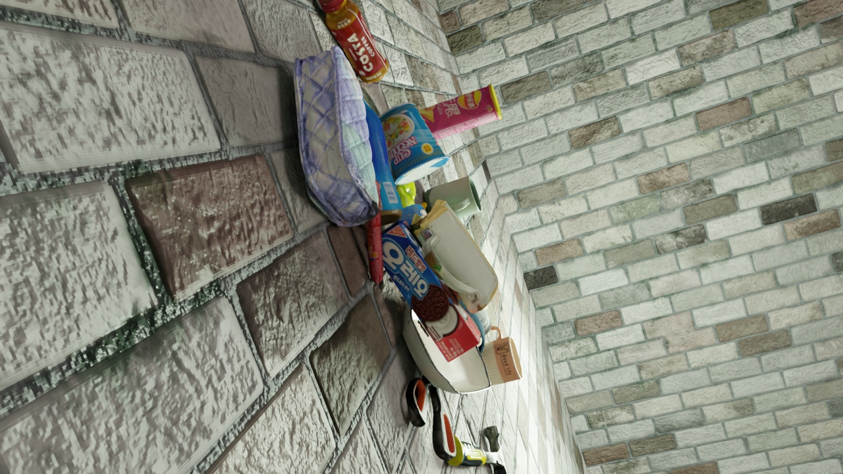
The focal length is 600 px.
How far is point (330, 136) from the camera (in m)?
0.699
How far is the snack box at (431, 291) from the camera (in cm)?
86.1
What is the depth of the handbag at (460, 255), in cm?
88.0
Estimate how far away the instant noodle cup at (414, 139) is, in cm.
98.9
